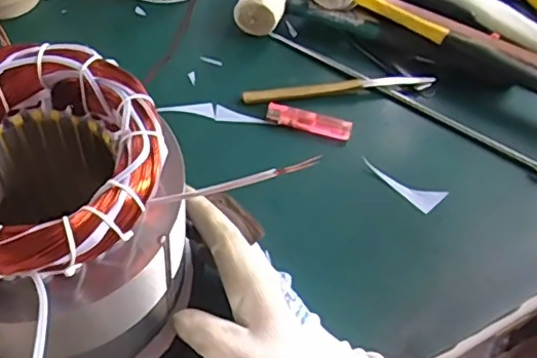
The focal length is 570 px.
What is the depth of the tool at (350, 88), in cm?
55.8
